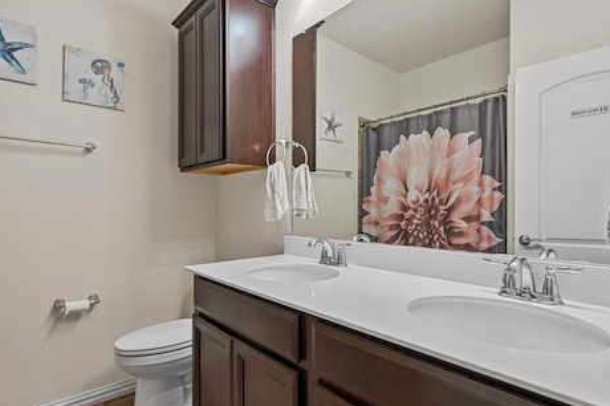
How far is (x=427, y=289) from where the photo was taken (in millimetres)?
1021

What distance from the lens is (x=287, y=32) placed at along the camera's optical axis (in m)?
1.94

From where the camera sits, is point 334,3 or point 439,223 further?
point 334,3

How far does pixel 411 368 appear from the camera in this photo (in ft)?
2.19

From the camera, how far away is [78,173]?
6.40ft

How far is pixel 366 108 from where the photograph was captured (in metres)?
1.48

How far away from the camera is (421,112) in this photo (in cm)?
130

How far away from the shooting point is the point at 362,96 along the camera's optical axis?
150 centimetres

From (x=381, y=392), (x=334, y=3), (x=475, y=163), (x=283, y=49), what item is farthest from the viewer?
(x=283, y=49)

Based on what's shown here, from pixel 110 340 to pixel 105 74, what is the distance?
1549mm

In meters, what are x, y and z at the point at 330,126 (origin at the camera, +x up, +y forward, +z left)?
(0.37, 1.66, -0.13)

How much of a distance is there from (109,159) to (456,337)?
2.08 meters

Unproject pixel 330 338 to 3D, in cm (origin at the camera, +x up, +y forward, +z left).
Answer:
(-34, 84, -7)

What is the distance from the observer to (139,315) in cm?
215

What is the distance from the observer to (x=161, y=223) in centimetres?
226

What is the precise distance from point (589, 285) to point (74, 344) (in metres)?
2.34

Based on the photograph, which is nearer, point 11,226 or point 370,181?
point 370,181

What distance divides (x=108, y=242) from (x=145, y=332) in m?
0.59

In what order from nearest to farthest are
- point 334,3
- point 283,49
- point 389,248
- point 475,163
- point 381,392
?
point 381,392
point 475,163
point 389,248
point 334,3
point 283,49

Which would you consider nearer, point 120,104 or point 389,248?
point 389,248

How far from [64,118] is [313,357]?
188 centimetres

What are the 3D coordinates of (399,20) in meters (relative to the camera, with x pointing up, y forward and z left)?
(0.74, 1.39, -0.39)

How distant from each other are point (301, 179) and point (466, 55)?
91 cm
